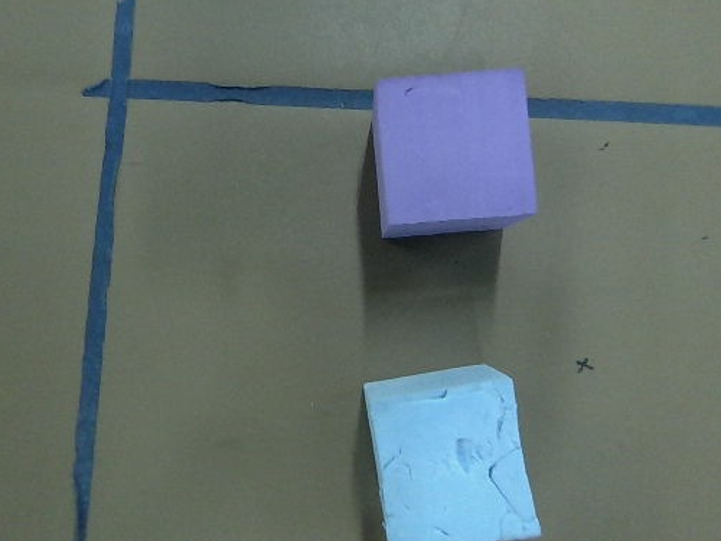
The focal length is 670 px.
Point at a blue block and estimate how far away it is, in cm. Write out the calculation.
Pixel: (450, 462)
Endpoints: (377, 470), (521, 448)
Size in the image = sqrt((521 - 377)^2 + (470 - 448)^2) = 146 px
Real size: about 5.7 cm
Distance from the camera = focal length * real size / size in the image = 670 * 5.7 / 146 = 26.2 cm
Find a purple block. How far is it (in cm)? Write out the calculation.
Pixel: (453, 143)
Endpoints: (376, 159), (529, 146)
Size in the image = sqrt((529 - 376)^2 + (159 - 146)^2) = 154 px
Real size: about 6.1 cm
Distance from the camera = focal length * real size / size in the image = 670 * 6.1 / 154 = 26.5 cm
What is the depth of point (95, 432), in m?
0.320
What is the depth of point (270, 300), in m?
0.323
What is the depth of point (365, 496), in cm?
31.4
